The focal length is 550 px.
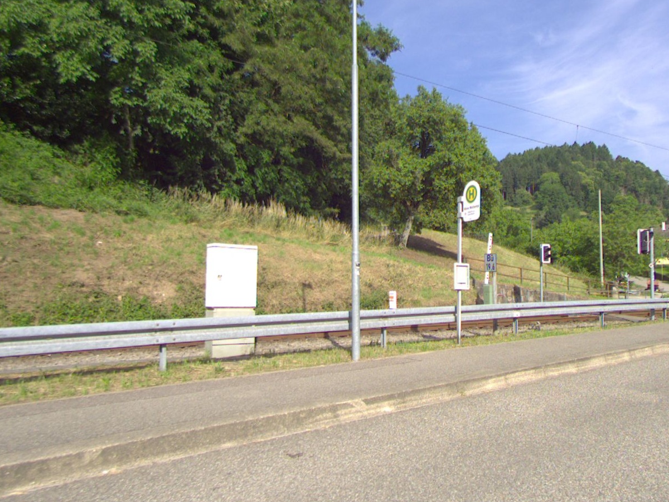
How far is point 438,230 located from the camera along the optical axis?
5253 centimetres

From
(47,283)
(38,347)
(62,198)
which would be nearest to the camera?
(38,347)

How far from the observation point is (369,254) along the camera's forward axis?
78.1 ft

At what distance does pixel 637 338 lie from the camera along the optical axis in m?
11.3

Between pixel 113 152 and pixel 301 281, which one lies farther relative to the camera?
pixel 113 152

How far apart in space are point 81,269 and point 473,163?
1933cm

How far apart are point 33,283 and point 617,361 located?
14.3 m

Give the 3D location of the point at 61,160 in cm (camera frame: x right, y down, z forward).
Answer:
(-1072, -339, 2278)

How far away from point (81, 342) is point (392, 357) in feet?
14.7

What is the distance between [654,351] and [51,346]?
10365 mm

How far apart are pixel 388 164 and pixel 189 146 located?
1136 cm

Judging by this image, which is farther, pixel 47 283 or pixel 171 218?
pixel 171 218

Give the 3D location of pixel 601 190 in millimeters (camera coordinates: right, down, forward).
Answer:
(21516, -4707, 43322)

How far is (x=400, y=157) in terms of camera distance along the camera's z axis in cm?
2898

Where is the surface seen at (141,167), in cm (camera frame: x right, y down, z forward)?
(-872, -366, 2608)

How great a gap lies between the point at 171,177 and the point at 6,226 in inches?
458

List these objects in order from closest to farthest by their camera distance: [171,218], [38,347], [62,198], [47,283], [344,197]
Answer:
[38,347] → [47,283] → [62,198] → [171,218] → [344,197]

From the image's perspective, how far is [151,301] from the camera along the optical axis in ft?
53.8

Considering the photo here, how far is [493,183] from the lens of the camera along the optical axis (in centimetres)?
2904

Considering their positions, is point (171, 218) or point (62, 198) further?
point (171, 218)

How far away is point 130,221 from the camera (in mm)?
19257

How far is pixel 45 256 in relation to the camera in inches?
636

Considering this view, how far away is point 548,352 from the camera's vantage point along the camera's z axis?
922 centimetres
